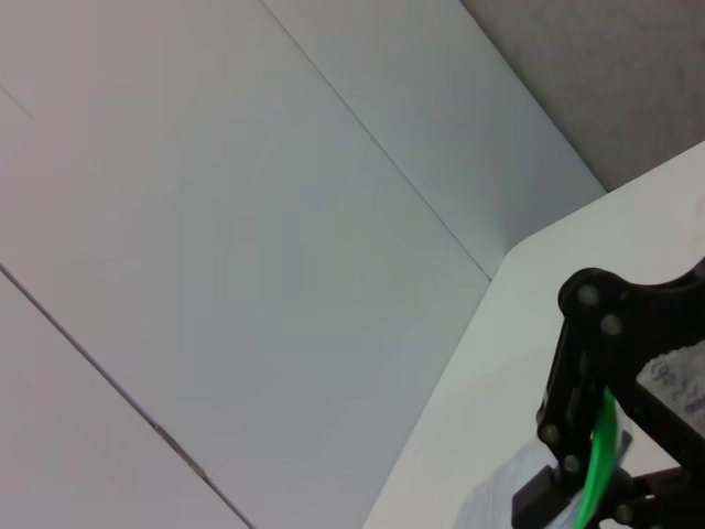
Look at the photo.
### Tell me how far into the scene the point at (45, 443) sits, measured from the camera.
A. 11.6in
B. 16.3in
B. 16.3in

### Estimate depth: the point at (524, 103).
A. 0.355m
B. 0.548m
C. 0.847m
C. 0.847m

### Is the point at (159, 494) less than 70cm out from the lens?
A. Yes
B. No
A. Yes

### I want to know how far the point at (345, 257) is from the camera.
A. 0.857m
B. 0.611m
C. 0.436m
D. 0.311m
B. 0.611m

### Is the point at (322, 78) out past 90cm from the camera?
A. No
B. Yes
A. No

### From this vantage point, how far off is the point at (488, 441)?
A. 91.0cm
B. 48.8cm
B. 48.8cm

